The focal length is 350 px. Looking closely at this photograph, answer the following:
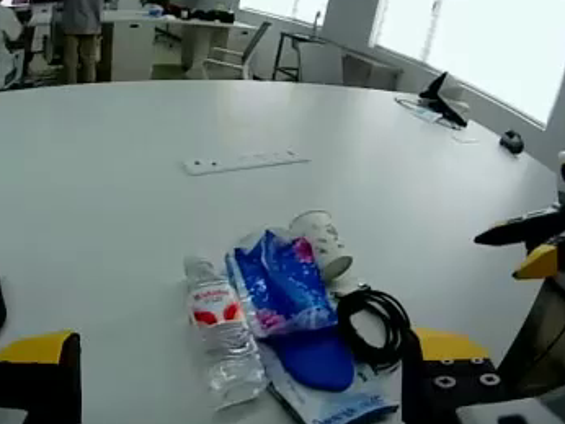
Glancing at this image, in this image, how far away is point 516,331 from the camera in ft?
1.47

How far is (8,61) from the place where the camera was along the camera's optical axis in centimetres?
176.8

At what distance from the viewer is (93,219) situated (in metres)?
0.45

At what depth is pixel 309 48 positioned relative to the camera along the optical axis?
1685 millimetres

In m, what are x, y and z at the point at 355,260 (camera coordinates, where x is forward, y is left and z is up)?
(0.519, -0.112, -0.074)

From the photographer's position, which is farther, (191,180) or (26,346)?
(191,180)

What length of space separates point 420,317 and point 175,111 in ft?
2.43

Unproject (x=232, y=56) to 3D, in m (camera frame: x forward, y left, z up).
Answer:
(2.657, 0.399, 1.305)

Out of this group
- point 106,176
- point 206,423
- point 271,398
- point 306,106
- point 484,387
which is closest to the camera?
point 484,387

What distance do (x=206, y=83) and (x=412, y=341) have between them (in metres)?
1.15

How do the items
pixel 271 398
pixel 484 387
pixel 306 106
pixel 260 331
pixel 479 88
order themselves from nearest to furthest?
1. pixel 484 387
2. pixel 271 398
3. pixel 260 331
4. pixel 306 106
5. pixel 479 88

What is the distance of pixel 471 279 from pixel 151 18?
3337 mm

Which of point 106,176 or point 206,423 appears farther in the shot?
point 106,176

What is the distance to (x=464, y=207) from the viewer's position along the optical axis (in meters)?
0.77

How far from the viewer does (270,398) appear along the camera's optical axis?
30.8cm

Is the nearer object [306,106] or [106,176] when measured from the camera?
[106,176]

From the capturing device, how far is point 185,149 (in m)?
0.68

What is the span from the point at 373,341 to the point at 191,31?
391.9 centimetres

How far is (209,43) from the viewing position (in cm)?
336.1

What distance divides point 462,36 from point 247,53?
5.703ft

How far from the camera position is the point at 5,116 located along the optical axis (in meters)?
0.62

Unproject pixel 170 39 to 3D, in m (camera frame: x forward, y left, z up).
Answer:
(4.607, 1.677, 2.639)

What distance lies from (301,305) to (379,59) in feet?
9.82
